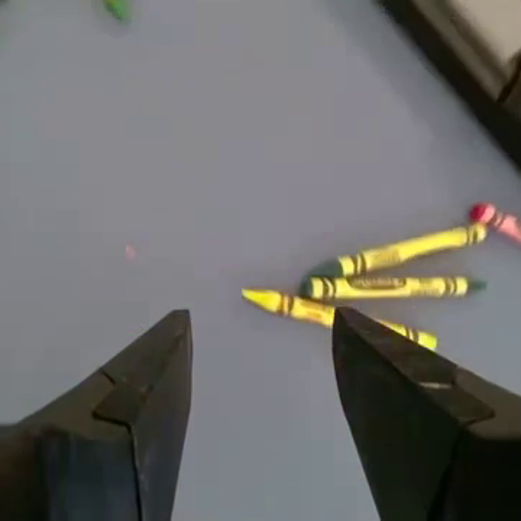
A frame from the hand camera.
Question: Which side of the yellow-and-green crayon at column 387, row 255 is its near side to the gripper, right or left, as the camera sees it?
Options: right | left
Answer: left

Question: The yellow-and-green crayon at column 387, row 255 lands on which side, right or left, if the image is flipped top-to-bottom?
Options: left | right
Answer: right

